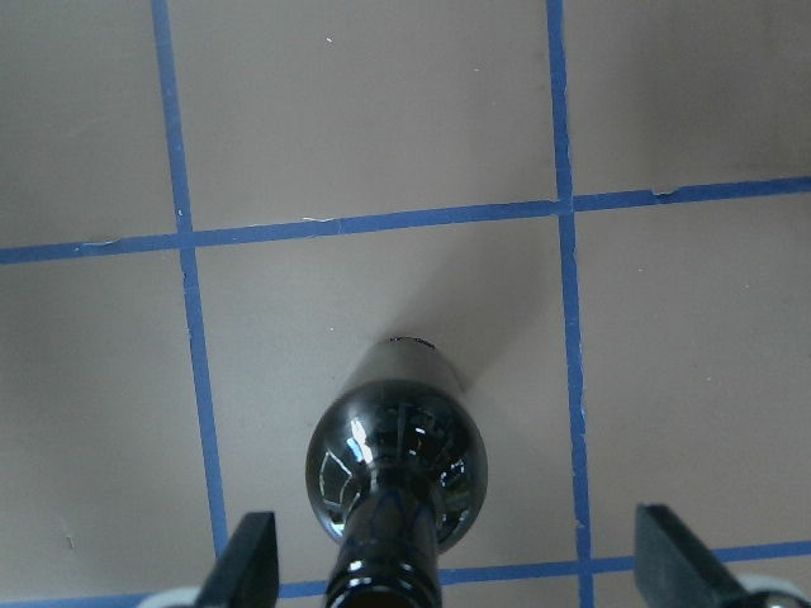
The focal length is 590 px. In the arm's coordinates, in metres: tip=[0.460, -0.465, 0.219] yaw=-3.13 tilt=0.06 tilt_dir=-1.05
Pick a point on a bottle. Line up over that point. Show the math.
Bottle: at (399, 470)
Where the gripper would land: (445, 457)
Gap right in the picture ≈ -0.017 m
Gap up in the picture ≈ -0.001 m
Picture right, in the arm's axes = (cos(yaw), sin(yaw)) = (cos(-3.13), sin(-3.13)) = (-1.000, -0.012)
Picture up, in the arm's axes = (-sin(yaw), cos(yaw)) = (0.012, -1.000)
Move = gap right × picture right + gap up × picture up = -0.017 × (-1.000, -0.012) + (-0.001) × (0.012, -1.000) = (0.017, 0.001) m
Target = tip + move = (0.460, -0.465) + (0.017, 0.001) = (0.477, -0.464) m
Length of the move = √(0.017² + 0.001²) = 0.017 m
Lined up before moving (within 0.02 m)? 0.017 < 0.02, so yes
